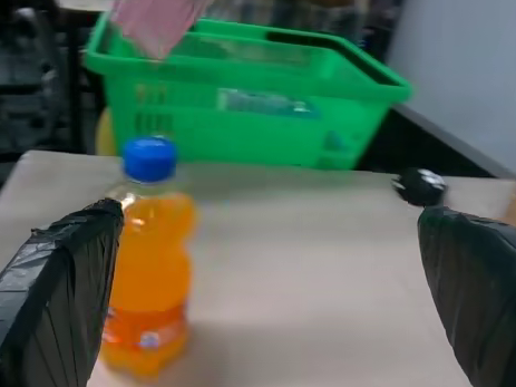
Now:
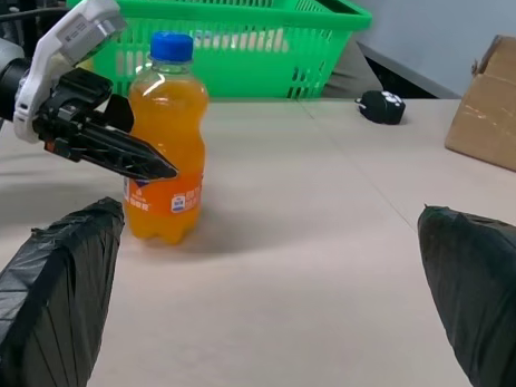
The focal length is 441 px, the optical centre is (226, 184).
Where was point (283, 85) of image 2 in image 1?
[312, 154]
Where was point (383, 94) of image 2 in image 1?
[424, 173]
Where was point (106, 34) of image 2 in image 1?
moved
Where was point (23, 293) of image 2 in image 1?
on the gripper
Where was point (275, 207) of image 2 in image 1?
[287, 311]
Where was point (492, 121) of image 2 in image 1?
out of view
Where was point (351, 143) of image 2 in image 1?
[383, 229]
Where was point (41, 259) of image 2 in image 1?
on the gripper
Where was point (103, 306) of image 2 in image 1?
on the gripper
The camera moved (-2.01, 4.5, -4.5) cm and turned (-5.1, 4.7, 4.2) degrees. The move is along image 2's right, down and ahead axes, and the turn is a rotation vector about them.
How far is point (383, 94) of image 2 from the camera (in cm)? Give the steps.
In image 1: (424, 173)
Lens distortion: small
Corrected for the turn = (424, 173) rotated by (5.1, -4.7, -4.2) degrees = (381, 122)
Shift in y = 122 - 94 = 28 px
Pixels from centre = 122 - 184 = -62 px
Depth = (focal length * move down - pixels from centre * move ahead) / shift = (441 * 4.5 - (-62) * (-4.5)) / 28 = (1984.5 - 279) / 28 = 1705.5 / 28 = 60.9 cm
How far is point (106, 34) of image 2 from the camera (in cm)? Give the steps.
In image 1: it moved, so can't triangulate
Estimated depth ~ 29.6 cm
